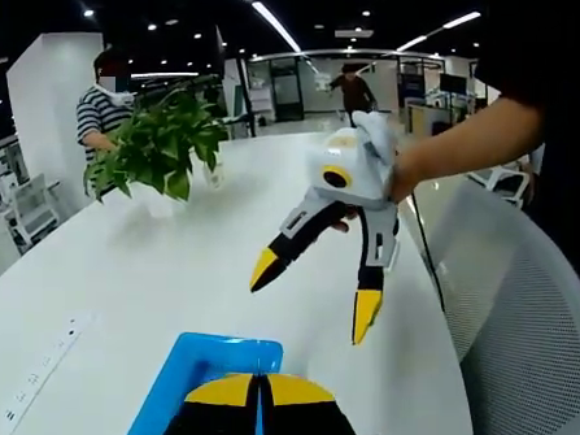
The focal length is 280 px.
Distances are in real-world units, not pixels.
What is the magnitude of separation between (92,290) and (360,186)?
531mm

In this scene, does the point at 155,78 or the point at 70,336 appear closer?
the point at 70,336

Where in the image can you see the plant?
[155,146]

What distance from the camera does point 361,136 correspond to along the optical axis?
234 millimetres

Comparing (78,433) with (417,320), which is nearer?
(78,433)

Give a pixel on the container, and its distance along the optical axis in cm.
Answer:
(212, 359), 28.6 cm

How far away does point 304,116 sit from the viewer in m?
6.02

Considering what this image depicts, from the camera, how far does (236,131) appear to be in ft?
8.02

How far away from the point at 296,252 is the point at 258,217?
0.40m

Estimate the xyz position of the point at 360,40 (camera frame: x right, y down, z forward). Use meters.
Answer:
(1.621, -3.869, 4.948)

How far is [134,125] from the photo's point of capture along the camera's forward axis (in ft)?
2.02

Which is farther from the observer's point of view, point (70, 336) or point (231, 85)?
point (231, 85)

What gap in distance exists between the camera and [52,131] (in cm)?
205.4

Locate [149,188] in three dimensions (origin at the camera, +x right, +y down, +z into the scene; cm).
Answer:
(-38.8, -8.9, 69.5)

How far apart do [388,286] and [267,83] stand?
6.34 metres

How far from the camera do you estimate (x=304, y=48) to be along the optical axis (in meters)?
5.38

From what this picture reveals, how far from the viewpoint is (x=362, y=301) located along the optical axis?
230 millimetres

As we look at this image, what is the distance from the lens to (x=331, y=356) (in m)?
0.30

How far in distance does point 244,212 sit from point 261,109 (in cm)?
595.8
